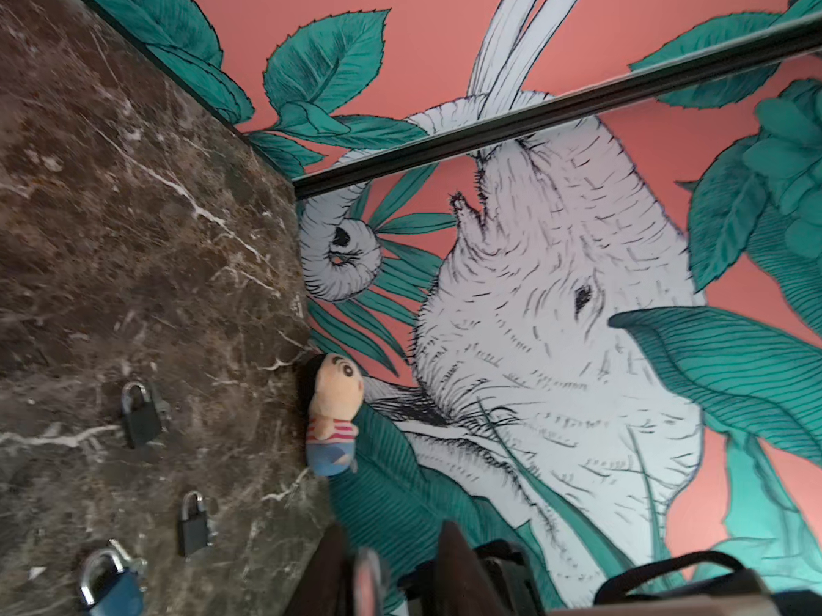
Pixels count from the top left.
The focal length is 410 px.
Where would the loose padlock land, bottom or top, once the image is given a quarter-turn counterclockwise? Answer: bottom
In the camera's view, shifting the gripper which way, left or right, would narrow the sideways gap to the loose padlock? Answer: left
